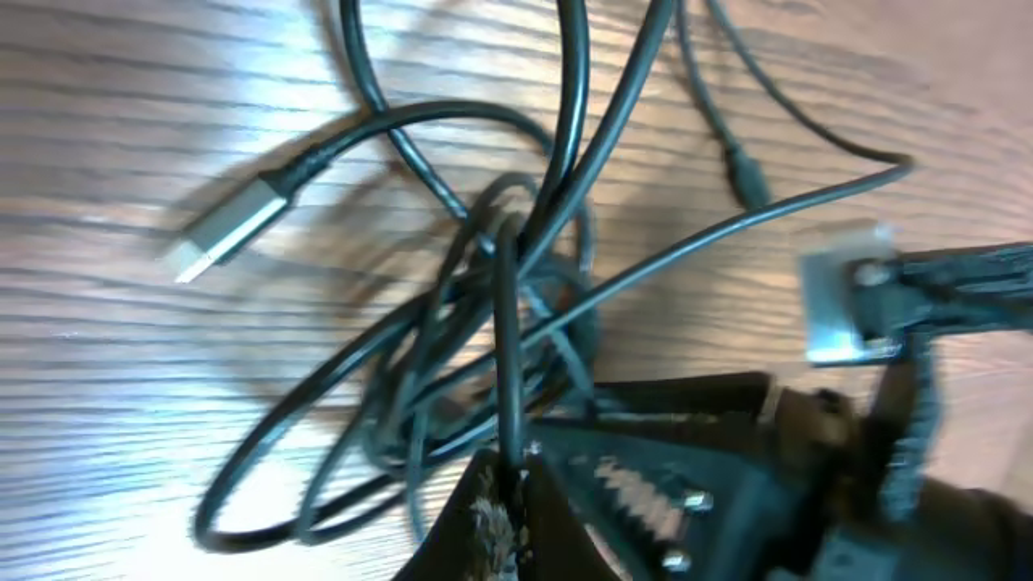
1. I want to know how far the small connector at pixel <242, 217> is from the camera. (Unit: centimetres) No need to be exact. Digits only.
14
